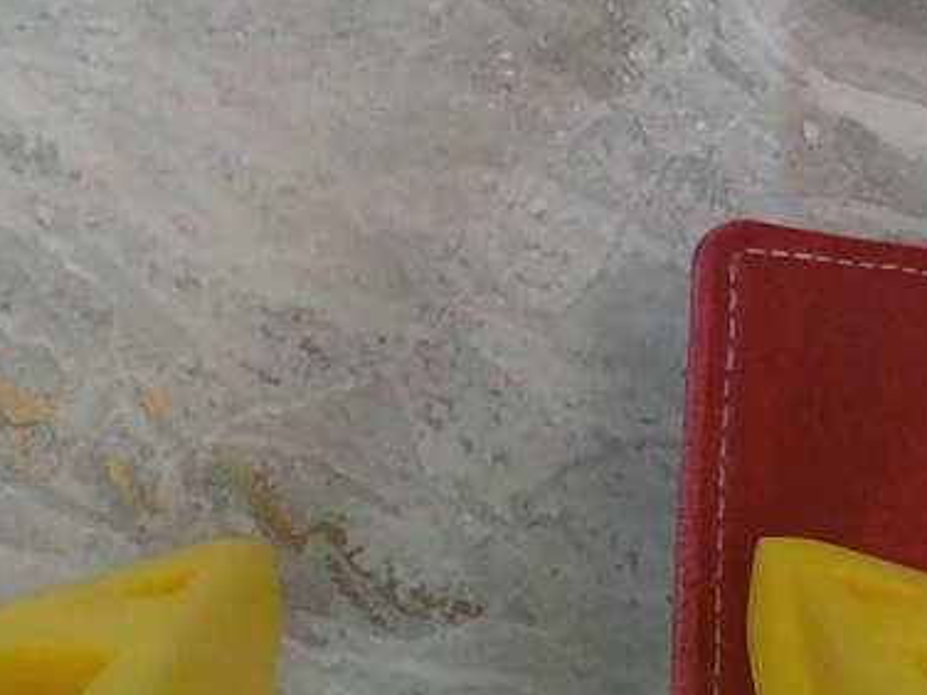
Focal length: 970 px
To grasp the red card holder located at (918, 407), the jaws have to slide right.
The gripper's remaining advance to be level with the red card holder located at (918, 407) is 17mm.
